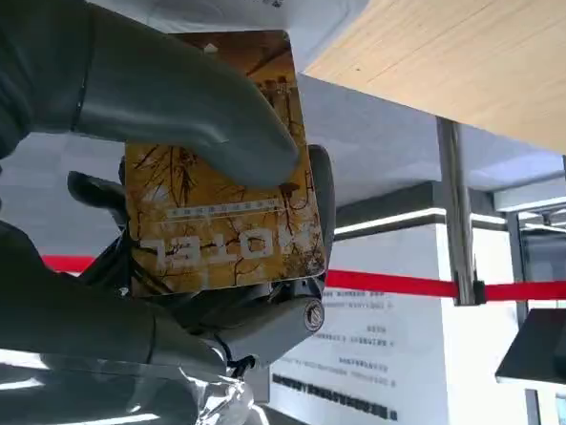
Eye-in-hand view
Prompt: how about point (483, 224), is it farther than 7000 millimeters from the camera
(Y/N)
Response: N.

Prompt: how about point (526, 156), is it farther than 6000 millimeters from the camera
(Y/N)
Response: N.

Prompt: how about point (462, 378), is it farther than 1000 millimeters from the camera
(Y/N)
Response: Y.

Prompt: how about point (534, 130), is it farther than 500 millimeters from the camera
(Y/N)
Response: N.

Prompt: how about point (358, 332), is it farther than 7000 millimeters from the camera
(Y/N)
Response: N.

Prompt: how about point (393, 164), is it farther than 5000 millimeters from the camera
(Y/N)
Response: N.

